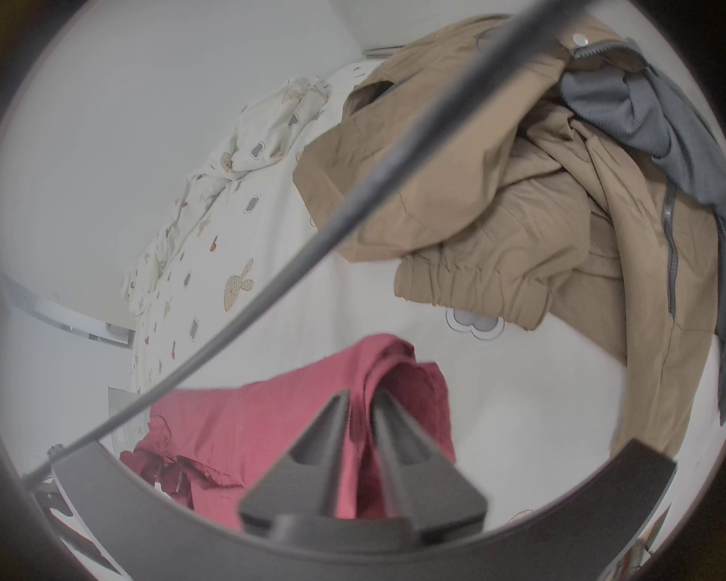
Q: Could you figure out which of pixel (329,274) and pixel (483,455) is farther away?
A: Pixel (329,274) sits farther back.
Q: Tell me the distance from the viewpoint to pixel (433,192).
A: That's 105 mm.
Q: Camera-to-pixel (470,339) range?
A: Close to 120 mm.
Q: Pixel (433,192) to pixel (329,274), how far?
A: Looks like 119 mm.
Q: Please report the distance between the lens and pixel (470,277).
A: Depth: 117 mm.
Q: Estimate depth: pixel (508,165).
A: Its depth is about 101 mm.
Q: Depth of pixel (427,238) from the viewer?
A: Approximately 115 mm.
